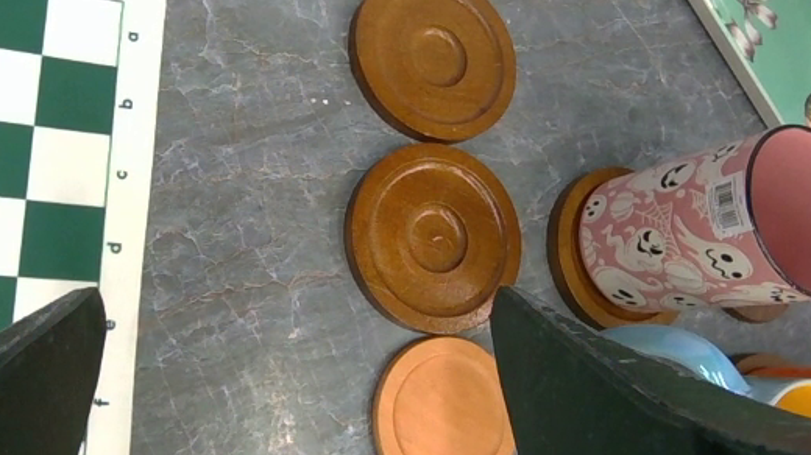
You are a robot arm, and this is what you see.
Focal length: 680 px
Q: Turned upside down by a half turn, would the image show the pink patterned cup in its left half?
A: yes
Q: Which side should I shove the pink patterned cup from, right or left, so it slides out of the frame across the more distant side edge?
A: right
